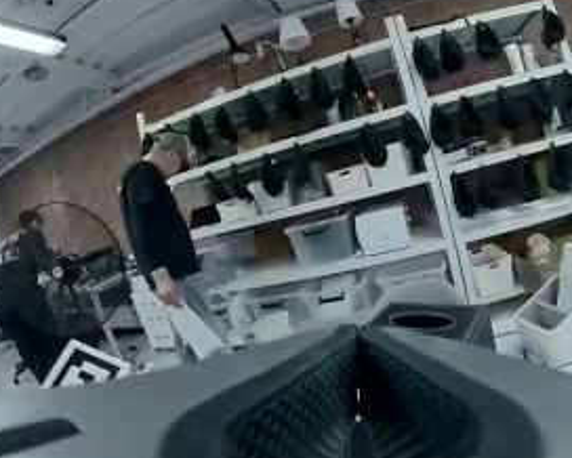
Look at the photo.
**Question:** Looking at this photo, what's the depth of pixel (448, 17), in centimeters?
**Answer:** 203.1 centimeters

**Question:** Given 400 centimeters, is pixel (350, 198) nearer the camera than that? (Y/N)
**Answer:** Y

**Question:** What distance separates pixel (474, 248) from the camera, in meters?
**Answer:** 2.033 meters

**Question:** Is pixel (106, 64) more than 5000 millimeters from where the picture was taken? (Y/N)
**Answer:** N

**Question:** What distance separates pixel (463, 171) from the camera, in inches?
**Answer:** 66.7 inches

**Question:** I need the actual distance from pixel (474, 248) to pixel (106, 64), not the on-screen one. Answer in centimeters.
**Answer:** 415.8 centimeters

